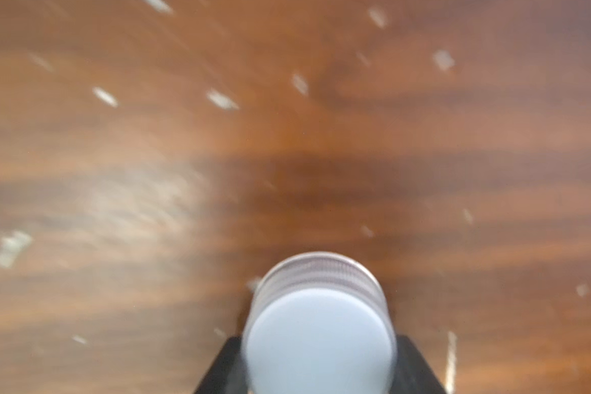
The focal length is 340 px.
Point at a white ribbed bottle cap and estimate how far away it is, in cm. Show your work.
Location: (318, 335)
Opposite edges: (245, 359), (391, 326)
Apparent span = √((391 - 245)² + (359 - 326)²) = 150 px
Real span ≈ 3.6 cm
Distance = focal length · real span / apparent span = 340 · 3.6 / 150 = 8.2 cm
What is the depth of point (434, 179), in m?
0.09
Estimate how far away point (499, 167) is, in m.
0.09
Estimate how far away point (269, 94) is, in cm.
8.1
